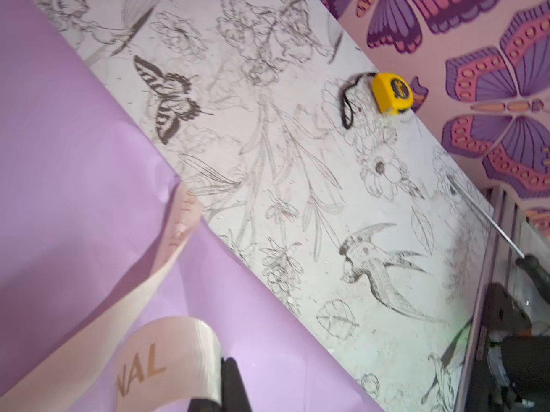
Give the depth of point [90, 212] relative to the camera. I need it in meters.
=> Point [90, 212] sits about 0.15 meters away.
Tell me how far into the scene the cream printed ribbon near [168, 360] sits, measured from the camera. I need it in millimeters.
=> Somewhere near 77 millimeters.
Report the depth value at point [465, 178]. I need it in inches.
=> About 21 inches from the camera.
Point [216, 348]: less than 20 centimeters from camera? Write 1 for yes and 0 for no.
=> 1
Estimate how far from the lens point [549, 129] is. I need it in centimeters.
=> 51 centimeters or so.
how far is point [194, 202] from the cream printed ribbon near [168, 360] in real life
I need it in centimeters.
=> About 13 centimeters apart.
